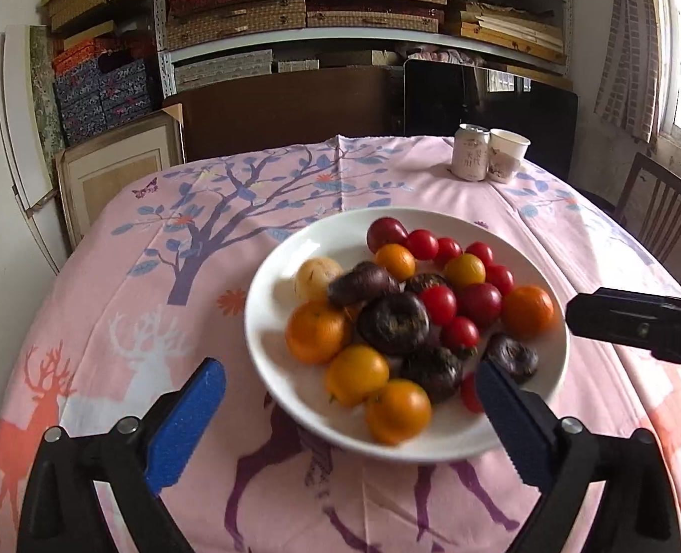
Query: Which one is more distant from the lens: pixel (192, 120) or pixel (290, 436)?
Result: pixel (192, 120)
Query: Which one is more distant from the lens: pixel (546, 144) or pixel (466, 210)?
Result: pixel (546, 144)
Query: Which one is more distant from the lens: pixel (237, 104) or pixel (364, 293)?
Result: pixel (237, 104)
Query: Between pixel (364, 293) and pixel (466, 210), how far is it (centimetres)? Number only.
Result: 27.2
Query: What's the range from the camera to pixel (377, 479) (centimetres)? Number only.
Result: 15.6
